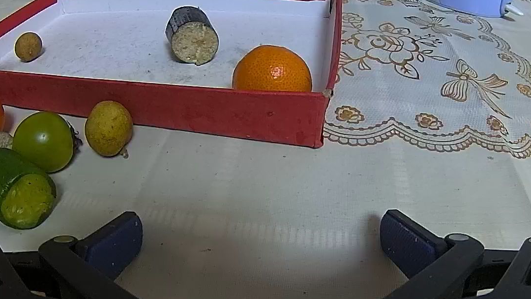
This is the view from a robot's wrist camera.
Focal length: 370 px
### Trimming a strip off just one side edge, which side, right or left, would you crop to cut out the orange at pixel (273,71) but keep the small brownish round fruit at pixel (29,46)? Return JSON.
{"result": "right"}

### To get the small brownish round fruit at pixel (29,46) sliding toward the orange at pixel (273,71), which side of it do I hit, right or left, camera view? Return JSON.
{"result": "left"}

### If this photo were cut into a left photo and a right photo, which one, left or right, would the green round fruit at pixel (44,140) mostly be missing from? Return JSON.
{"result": "right"}

